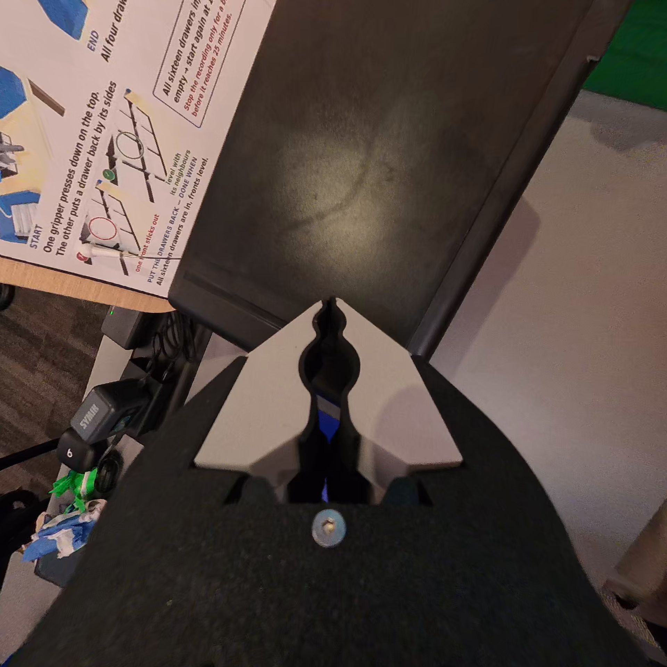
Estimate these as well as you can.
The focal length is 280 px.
Operator: For this image, determine the depth of the spot at pixel x=46, y=295. Use centimeters.
Robot: 129.4
Operator: For this image, determine the depth of the spot at pixel x=106, y=429. Use centimeters.
Robot: 37.8
Operator: For this image, determine the depth of the spot at pixel x=69, y=117. Use centimeters.
Robot: 18.1
Operator: For this image, determine the depth of the spot at pixel x=386, y=292. Use centimeters.
Robot: 14.7
Operator: For this image, determine the depth of the spot at pixel x=313, y=216. Use centimeters.
Robot: 15.3
